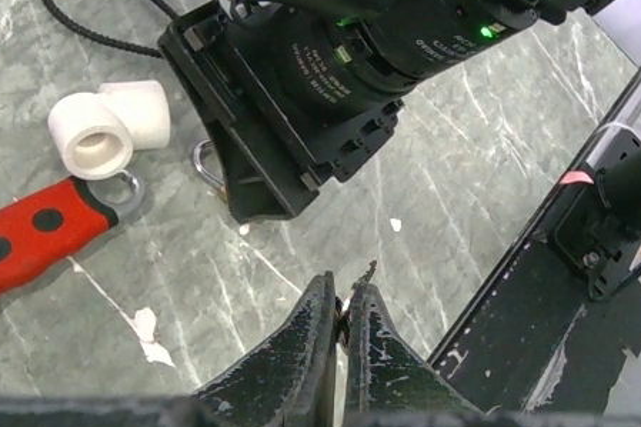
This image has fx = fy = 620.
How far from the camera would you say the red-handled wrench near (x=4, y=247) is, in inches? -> 11.0 inches
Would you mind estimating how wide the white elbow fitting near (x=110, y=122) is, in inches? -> 2.4 inches
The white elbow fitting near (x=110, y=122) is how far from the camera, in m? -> 0.302 meters
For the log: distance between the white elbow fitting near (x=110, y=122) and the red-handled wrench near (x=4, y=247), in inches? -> 3.0 inches
